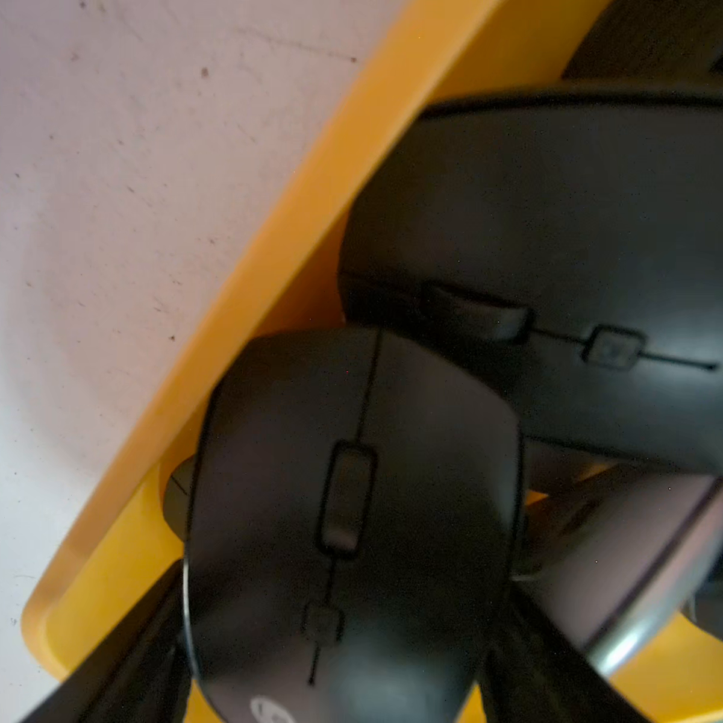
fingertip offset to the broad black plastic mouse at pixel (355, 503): Right 0 centimetres, up 4 centimetres, back 1 centimetre
